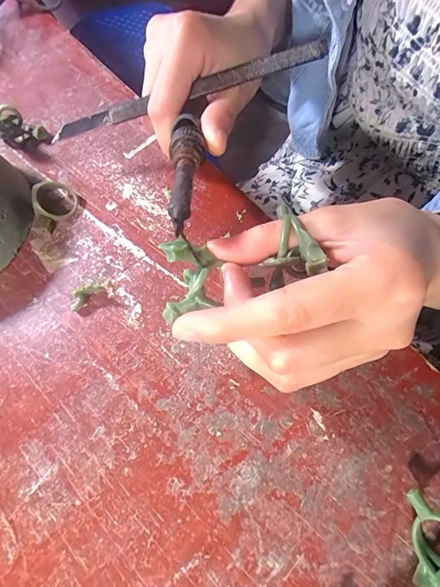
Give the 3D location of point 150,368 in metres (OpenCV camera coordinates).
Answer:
(-0.036, 0.039, 0.176)

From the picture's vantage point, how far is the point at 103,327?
0.186m

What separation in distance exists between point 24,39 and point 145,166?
0.184 m

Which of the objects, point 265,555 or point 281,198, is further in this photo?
point 281,198

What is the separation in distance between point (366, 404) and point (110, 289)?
149 millimetres

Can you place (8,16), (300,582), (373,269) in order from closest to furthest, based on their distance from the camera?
(373,269), (300,582), (8,16)

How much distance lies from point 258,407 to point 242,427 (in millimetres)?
12

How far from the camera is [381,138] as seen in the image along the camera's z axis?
0.272 m

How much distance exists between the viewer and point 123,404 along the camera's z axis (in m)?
0.169

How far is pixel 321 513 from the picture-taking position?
0.147 meters

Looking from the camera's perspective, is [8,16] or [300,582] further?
[8,16]

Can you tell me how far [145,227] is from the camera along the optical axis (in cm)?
21.0

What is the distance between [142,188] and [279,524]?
20.1 cm

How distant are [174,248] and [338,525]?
0.453 ft

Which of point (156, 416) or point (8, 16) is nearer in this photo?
point (156, 416)

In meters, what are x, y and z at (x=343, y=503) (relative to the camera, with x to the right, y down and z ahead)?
(0.054, 0.092, 0.149)

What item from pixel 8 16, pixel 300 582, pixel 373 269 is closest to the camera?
pixel 373 269

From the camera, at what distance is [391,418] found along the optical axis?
16.1 cm

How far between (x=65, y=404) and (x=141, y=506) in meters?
0.061

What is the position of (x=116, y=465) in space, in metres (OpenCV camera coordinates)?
(-0.049, 0.081, 0.159)

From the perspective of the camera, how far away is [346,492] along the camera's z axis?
150 millimetres

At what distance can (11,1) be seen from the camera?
30.5 cm

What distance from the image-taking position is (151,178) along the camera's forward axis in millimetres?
225
